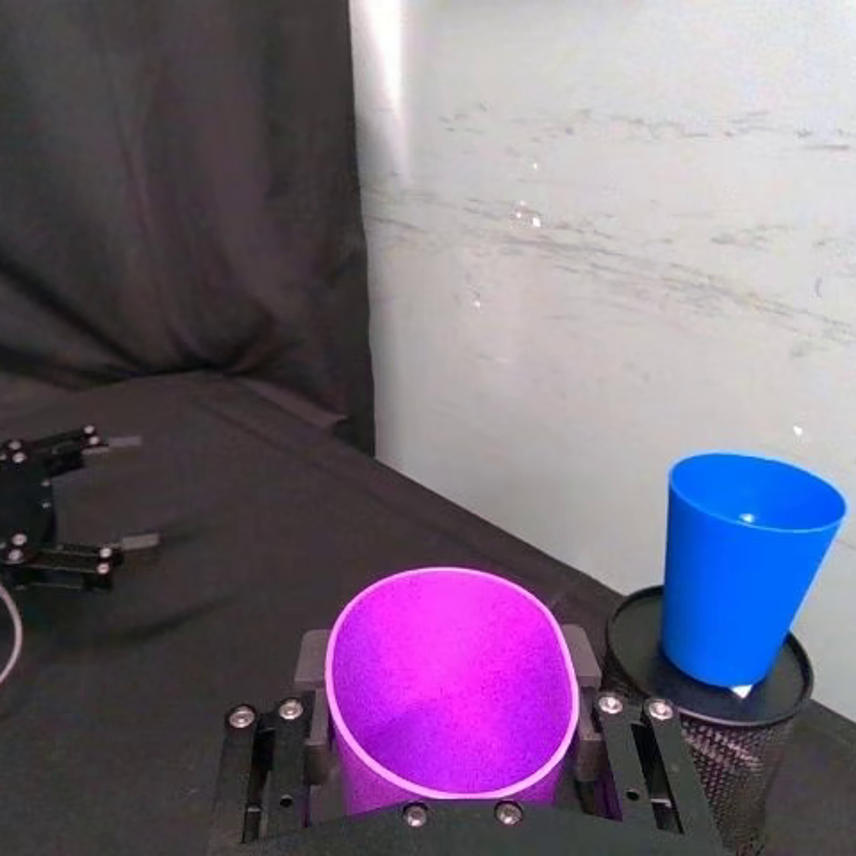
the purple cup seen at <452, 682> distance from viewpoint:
16.9 cm
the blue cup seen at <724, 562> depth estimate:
25.8 cm
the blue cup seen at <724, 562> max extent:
9.4 cm
